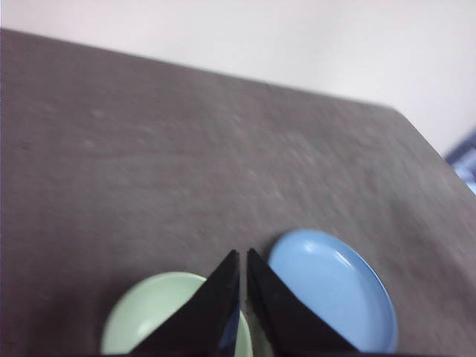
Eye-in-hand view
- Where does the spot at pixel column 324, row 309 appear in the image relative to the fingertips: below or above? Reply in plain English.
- The spot at pixel column 324, row 309 appears below the fingertips in the image.
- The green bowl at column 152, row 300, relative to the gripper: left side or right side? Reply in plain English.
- To center on the green bowl at column 152, row 300, the arm must translate left.
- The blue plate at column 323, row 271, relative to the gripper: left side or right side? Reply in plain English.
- To center on the blue plate at column 323, row 271, the arm must translate right.
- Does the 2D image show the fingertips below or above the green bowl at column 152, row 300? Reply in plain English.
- The fingertips appear above the green bowl at column 152, row 300 in the 2D image.
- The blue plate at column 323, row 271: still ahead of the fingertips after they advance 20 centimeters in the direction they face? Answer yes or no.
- yes
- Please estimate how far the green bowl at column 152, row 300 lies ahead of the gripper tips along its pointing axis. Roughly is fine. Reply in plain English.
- To be level with the green bowl at column 152, row 300, the gripper must still advance 17 centimeters.
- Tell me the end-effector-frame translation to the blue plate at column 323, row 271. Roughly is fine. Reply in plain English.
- The hand-frame displacement from the fingertips to the blue plate at column 323, row 271 is 12 centimeters right, 23 centimeters down and 32 centimeters forward.
